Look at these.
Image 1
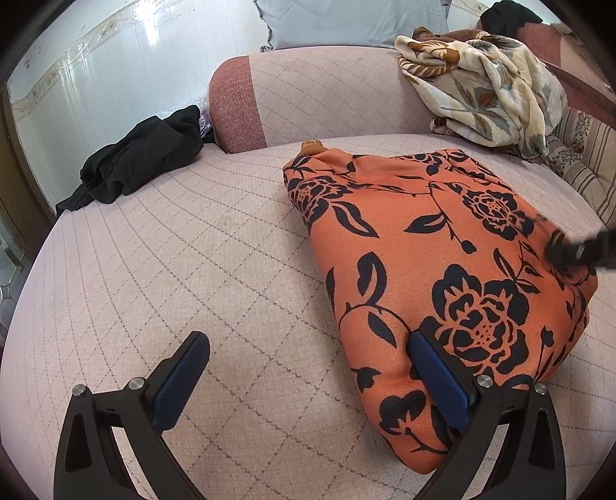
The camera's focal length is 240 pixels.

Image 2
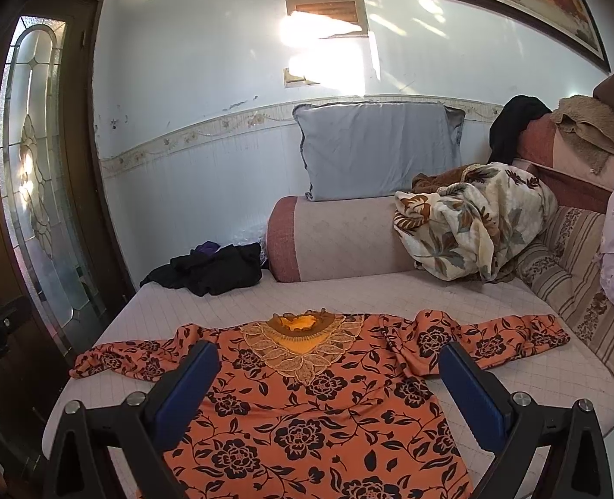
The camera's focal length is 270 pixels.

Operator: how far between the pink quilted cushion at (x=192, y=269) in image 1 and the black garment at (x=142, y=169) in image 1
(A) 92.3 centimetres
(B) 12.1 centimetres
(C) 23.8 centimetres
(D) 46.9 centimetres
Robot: C
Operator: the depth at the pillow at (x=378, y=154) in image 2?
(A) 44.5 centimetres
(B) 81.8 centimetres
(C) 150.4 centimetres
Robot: B
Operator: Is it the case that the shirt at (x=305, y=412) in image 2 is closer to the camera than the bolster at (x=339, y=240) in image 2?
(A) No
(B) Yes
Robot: B
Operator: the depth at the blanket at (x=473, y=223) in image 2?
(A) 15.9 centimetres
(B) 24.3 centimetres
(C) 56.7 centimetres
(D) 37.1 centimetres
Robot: C
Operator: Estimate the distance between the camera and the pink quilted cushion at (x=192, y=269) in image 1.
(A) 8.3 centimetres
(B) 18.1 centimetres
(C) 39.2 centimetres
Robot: B
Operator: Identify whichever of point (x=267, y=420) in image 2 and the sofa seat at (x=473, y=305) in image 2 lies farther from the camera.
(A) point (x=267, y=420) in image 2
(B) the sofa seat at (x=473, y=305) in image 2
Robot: B
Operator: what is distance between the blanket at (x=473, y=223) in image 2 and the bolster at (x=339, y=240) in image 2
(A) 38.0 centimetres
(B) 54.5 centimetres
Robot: A
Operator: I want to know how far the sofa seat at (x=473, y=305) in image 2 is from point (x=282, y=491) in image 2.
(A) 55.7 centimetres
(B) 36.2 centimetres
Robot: A
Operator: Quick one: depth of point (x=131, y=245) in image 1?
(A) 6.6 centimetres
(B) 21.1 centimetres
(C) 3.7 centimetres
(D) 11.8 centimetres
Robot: B
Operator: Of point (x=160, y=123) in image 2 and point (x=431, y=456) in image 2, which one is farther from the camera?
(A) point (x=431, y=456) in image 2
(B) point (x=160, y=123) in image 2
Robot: B
